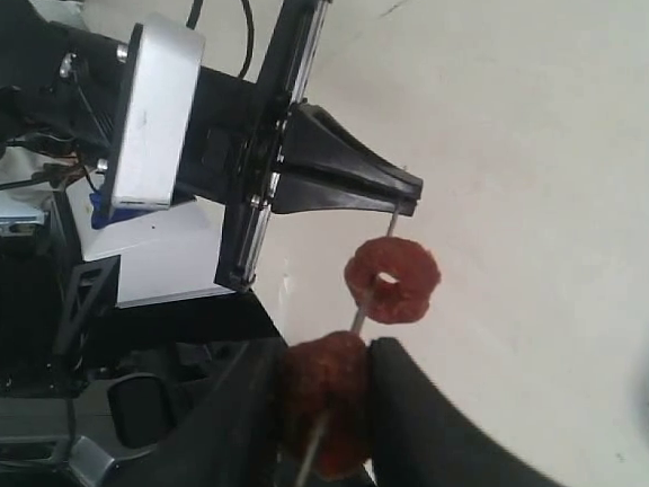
Input: Find the real distance, not the image one, between the spot at column 310, row 455 and the spot at column 257, row 132.
Output: ~176mm.
Input: Pick the nearer of the spot at column 310, row 455 and the spot at column 236, row 233.
Output: The spot at column 310, row 455.
Input: what is distance of the spot at column 645, row 406 to the camera
Output: ~262mm.
Input: What's the camera's distance to the spot at column 308, row 241?
Output: ~519mm.
Input: Looking at this photo, what's the depth of the spot at column 207, row 156?
Output: ~272mm.
Input: camera to the spot at column 328, row 159 distance pls
Output: ~245mm.
Input: What's the distance to the spot at column 257, row 132 from the camera position?
Output: ~255mm.
